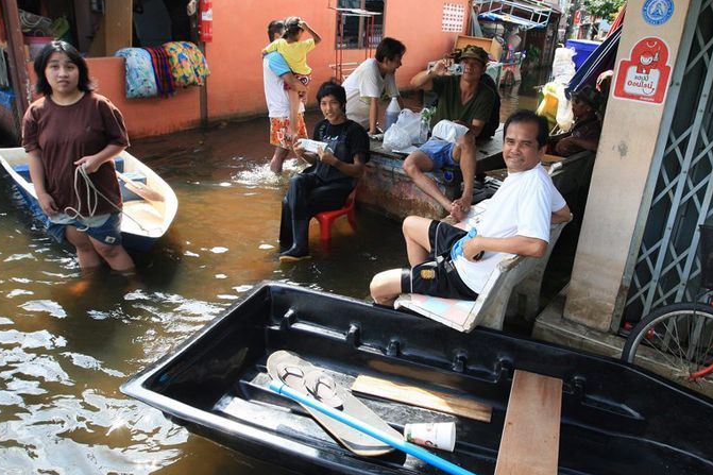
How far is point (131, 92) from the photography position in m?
8.15

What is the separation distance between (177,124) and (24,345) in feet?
19.1

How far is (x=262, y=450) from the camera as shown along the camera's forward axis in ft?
8.06

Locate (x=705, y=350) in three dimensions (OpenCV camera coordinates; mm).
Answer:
(2148, 693, 3380)

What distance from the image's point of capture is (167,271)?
4864 mm

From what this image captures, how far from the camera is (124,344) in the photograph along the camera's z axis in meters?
3.92

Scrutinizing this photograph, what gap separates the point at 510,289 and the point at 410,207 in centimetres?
255

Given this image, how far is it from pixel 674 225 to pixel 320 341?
2217 millimetres

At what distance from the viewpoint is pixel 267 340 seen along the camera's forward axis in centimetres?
354

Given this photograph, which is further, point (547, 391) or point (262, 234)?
point (262, 234)

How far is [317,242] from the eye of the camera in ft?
18.1

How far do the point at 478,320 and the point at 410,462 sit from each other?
809 mm

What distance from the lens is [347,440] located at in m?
2.76

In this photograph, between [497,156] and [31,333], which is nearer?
[31,333]

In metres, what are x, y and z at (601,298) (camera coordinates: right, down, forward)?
(1.58, 0.39, 3.59)

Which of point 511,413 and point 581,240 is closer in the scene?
point 511,413

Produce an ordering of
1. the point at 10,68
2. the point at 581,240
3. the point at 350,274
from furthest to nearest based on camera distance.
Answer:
1. the point at 10,68
2. the point at 350,274
3. the point at 581,240

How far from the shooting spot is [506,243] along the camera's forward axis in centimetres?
295

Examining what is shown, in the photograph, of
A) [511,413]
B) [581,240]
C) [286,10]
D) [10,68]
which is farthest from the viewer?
[286,10]

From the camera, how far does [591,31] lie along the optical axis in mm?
24860

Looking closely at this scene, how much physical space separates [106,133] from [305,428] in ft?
8.49

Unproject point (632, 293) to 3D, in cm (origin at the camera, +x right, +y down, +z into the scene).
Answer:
(177, 36, 356)

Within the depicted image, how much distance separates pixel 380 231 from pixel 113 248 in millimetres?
2462
